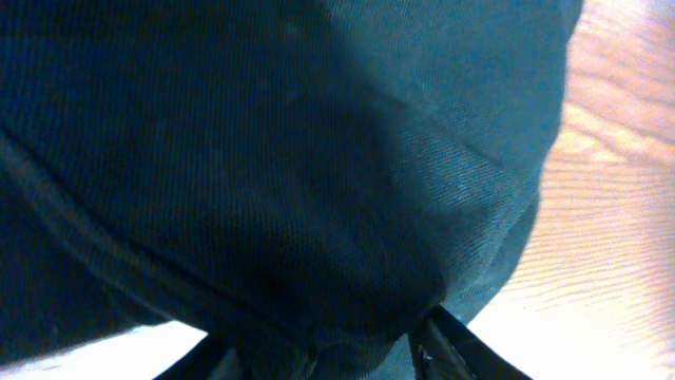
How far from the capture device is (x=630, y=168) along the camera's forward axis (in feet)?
0.81

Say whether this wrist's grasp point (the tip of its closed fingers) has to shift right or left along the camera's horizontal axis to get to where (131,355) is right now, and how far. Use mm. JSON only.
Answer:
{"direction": "left", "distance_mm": 65}

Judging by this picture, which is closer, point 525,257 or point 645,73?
point 525,257

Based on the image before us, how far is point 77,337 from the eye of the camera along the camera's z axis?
101mm

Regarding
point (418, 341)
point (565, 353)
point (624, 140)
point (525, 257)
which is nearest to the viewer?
point (418, 341)

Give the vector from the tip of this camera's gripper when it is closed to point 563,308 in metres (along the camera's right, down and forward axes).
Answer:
(0.144, 0.041, 0.122)

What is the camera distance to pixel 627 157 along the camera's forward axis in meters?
0.24

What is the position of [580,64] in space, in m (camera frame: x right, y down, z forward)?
(0.150, -0.079, 0.212)

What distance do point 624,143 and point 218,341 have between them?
0.968ft

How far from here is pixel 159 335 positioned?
0.11m

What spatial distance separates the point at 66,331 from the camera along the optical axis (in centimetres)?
9.9

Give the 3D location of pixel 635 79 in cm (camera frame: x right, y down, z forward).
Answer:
(21.3, -8.0, 24.5)

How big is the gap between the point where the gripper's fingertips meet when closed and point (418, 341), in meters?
0.02

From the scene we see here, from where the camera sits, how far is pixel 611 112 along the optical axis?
232mm

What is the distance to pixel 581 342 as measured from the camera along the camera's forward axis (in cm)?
22.9

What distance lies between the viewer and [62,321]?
0.10 meters

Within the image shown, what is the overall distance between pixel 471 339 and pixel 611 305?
250mm

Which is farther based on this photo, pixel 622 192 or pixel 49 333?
pixel 622 192

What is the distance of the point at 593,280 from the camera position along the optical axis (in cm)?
23.2

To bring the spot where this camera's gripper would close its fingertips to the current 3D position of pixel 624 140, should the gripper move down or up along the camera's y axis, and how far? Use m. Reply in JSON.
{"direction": "up", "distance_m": 0.070}

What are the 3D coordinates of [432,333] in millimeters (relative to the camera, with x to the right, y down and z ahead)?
(21, 32, 76)

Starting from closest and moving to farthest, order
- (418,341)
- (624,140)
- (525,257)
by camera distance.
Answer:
(418,341)
(525,257)
(624,140)

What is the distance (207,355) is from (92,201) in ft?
0.19

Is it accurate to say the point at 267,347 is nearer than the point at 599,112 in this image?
Yes

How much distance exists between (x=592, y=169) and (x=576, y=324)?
0.340 ft

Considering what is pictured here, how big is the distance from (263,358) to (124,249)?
0.04 metres

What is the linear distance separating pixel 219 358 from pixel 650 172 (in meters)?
0.33
